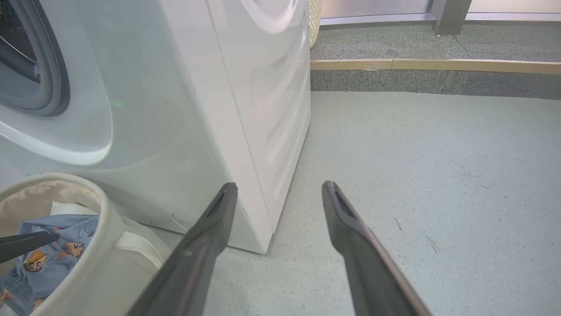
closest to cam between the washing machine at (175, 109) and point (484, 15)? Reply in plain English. In this photo, of the washing machine at (175, 109) and point (484, 15), the one closer to the camera is the washing machine at (175, 109).
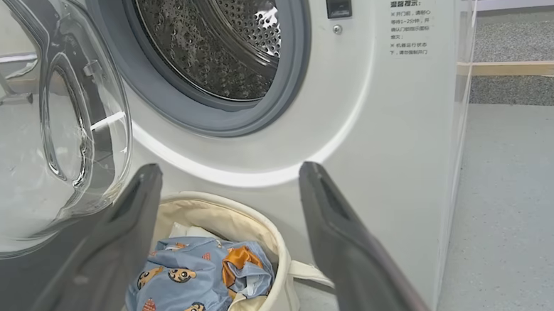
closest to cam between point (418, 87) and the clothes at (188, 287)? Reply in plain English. In this photo, of point (418, 87) and the clothes at (188, 287), the one closer to the camera is point (418, 87).
